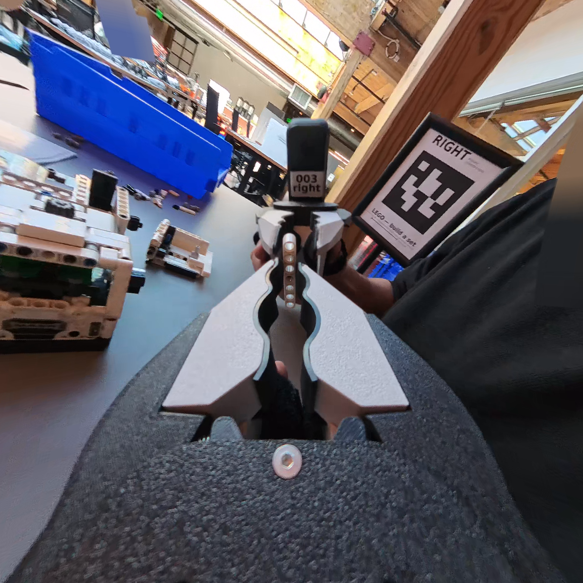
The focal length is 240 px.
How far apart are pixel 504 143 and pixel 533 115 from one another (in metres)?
0.556

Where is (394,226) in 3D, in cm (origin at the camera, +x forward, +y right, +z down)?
(67.1, 28.2, -18.0)

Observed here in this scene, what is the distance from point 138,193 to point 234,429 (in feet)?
1.283

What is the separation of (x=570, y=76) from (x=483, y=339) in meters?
2.939

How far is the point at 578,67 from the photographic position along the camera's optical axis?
1.793 m

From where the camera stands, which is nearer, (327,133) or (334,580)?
(334,580)

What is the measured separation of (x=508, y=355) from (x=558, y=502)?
100mm

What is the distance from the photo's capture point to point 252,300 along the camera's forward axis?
4.06 inches

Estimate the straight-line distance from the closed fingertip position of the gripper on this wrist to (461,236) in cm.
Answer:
34.6

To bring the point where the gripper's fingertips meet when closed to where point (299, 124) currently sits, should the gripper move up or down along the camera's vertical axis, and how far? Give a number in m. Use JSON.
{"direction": "up", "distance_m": 0.154}

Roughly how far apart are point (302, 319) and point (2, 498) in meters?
0.138

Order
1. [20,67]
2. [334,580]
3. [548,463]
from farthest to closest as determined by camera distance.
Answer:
[20,67], [548,463], [334,580]

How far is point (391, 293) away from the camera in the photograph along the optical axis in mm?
433

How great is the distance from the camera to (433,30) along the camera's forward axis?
0.743 meters

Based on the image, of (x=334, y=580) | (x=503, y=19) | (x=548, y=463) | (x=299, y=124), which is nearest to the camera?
(x=334, y=580)

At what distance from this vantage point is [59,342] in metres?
0.145

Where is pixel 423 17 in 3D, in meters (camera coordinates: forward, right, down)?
(3.388, 1.832, -3.792)

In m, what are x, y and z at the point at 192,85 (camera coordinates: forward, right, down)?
(3.947, -1.600, -3.320)

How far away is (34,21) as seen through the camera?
1874 millimetres

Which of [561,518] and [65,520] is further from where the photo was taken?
[561,518]

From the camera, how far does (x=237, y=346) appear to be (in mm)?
82

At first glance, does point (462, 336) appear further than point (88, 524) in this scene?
Yes

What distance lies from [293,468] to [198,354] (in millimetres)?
44

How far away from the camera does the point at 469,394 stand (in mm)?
216

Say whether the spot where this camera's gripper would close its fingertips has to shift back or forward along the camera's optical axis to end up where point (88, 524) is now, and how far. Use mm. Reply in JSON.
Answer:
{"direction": "back", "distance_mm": 109}

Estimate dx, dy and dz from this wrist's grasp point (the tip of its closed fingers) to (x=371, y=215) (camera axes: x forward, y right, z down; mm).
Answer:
(553, 232, -204)

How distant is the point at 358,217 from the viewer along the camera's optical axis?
2.393ft
